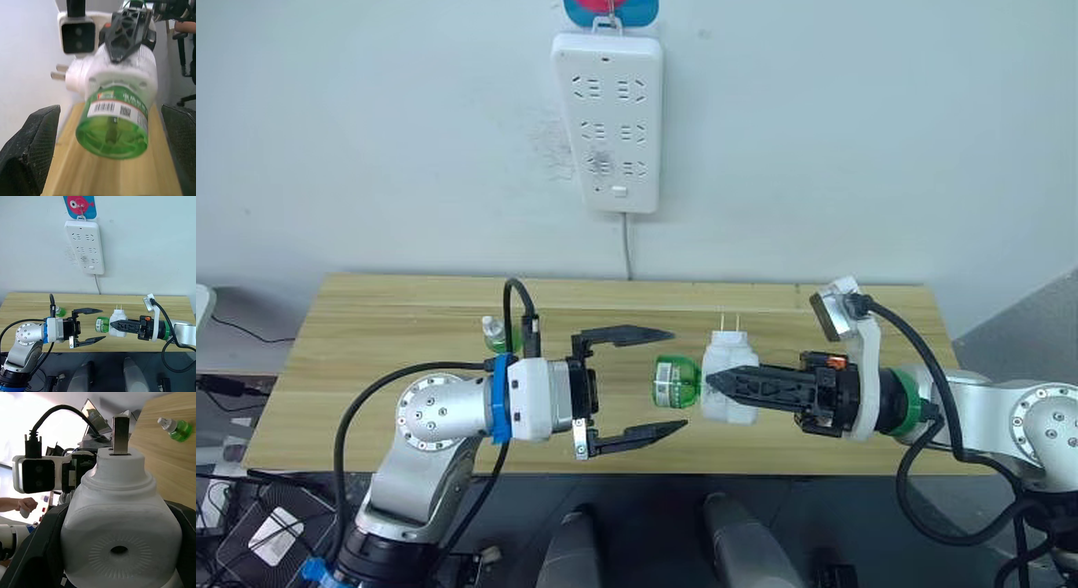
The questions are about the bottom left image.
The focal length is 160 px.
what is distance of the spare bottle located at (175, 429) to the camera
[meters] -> 0.364m.
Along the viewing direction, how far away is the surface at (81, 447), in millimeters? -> 231mm.
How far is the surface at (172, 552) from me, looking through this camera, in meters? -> 0.071m.
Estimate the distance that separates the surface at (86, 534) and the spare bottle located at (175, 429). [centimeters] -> 38.6cm.
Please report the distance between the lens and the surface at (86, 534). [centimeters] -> 6.8cm.
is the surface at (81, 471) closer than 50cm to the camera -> Yes.
